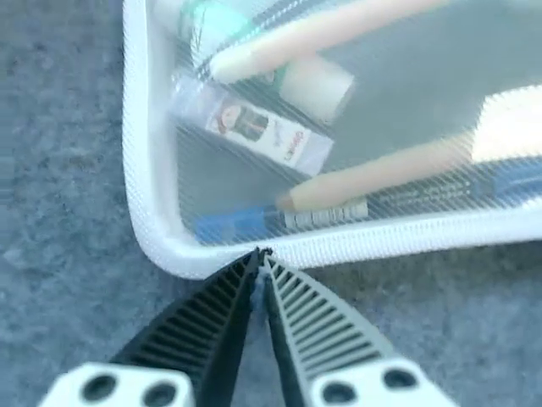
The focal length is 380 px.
As far as I can tell, the point at (x=317, y=257) is 13 centimeters from the camera.
Of the point at (x=384, y=393) and the point at (x=367, y=253), the one in front from the camera's view is the point at (x=384, y=393).
The camera sees the point at (x=361, y=108) at a depth of 14 centimeters.
The distance between the lens and the point at (x=174, y=19) is 15 centimeters.
The range from the camera to the point at (x=97, y=91) is 16 centimeters.
The point at (x=317, y=257) and the point at (x=384, y=393) sit about 6 centimeters from each other.
The point at (x=174, y=19) and the point at (x=509, y=20) sit about 13 centimeters from each other.
